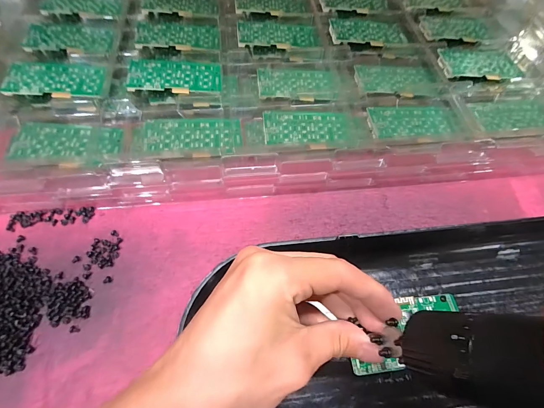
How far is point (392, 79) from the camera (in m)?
0.346
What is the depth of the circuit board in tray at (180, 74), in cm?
31.4
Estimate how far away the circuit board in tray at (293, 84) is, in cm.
34.1
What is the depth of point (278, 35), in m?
0.354
